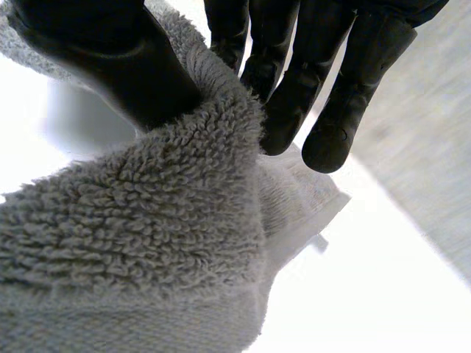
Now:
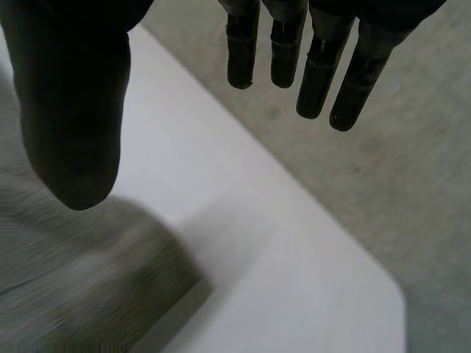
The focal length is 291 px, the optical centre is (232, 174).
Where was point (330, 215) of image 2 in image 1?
[447, 260]
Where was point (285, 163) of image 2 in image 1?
[391, 191]
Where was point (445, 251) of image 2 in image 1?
out of view
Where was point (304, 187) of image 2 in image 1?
[413, 222]
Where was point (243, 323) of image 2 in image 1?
out of view
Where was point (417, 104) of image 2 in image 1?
out of view
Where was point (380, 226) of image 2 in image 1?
out of view
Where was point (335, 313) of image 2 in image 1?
out of view
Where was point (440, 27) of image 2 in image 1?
out of view
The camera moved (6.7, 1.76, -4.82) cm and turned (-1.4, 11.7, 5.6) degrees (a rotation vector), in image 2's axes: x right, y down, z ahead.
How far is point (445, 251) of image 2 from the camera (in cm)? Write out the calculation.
Match in image 1: out of view, so can't triangulate
Depth by eye ≈ 52.3 cm
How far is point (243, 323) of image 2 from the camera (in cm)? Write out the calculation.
Match in image 1: out of view, so can't triangulate
Depth by eye ≈ 32.8 cm
